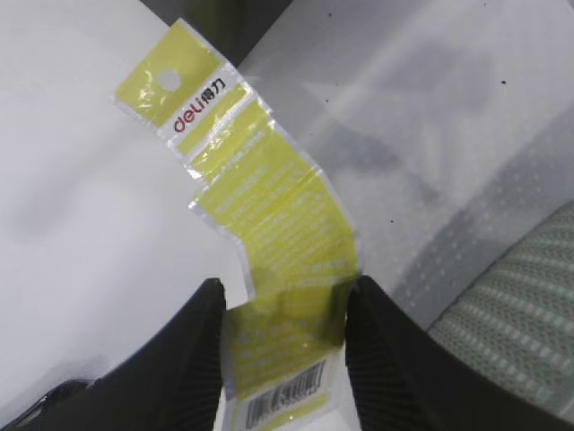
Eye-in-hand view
The point at (398,334) is at a depth of 8.6 cm.
Seen from the camera, the point at (300,61) lies at a depth of 19.6 cm.
The Euclidean distance from the point at (169,338) to the point at (505,371) measures 12.3 cm.
In terms of distance to the camera, between the point at (169,338) and the point at (428,62) the larger belongs to the point at (428,62).
